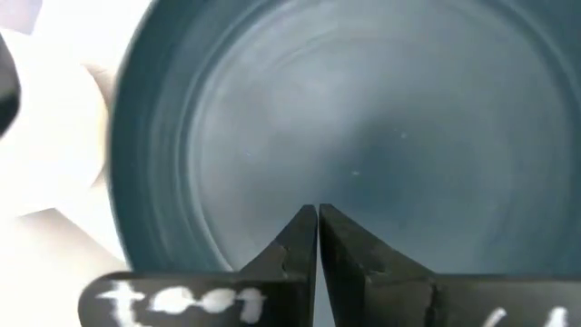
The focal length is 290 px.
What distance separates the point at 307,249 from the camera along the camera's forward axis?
7.0 centimetres

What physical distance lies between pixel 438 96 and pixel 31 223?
0.233 meters

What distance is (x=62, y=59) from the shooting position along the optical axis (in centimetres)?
13.6

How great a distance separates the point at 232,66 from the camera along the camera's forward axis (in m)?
0.133

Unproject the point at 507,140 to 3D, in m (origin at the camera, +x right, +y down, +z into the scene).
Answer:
(0.084, -0.010, 0.114)

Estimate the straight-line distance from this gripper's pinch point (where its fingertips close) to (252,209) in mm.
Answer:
41

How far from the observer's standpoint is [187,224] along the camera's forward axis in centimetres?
14.0

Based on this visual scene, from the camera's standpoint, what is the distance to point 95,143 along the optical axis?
0.142 m

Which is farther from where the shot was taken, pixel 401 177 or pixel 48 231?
pixel 48 231

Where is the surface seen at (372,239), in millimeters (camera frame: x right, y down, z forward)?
(21, 19, 76)

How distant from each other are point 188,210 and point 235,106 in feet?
0.178

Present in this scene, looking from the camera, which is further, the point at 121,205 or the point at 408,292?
the point at 121,205

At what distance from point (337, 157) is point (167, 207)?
0.081 m

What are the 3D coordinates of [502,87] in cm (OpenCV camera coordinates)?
(8.1, -3.0, 11.2)

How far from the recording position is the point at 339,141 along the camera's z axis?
0.128 meters

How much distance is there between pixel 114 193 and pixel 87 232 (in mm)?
65

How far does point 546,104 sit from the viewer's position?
0.109 meters

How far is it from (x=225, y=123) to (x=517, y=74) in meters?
0.121

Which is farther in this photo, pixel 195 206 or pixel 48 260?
pixel 48 260

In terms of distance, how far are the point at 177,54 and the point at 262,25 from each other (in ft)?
0.127

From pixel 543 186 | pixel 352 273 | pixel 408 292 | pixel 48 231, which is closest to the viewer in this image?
pixel 408 292

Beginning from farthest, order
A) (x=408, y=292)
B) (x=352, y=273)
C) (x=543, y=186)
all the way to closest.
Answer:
(x=543, y=186), (x=352, y=273), (x=408, y=292)

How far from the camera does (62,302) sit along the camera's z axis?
0.582 feet

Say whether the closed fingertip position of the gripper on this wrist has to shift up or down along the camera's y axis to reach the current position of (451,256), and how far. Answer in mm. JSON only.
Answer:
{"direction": "down", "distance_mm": 19}

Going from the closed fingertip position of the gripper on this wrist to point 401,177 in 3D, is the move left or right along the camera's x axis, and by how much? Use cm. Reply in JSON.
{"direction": "right", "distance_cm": 3.6}

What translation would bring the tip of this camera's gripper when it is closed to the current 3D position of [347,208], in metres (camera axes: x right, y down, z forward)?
(0.014, -0.001, 0.020)

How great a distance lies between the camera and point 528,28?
0.107 m
